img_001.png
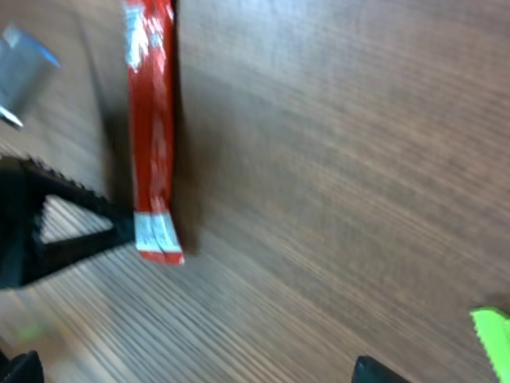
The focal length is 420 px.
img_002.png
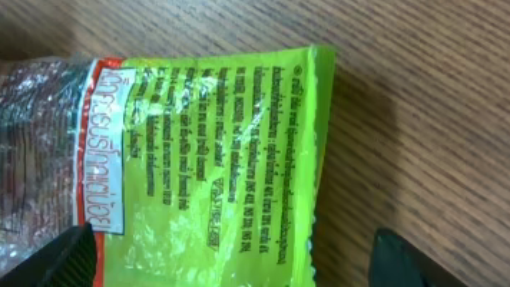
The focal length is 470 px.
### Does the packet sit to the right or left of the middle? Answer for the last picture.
left

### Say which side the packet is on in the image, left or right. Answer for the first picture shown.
left

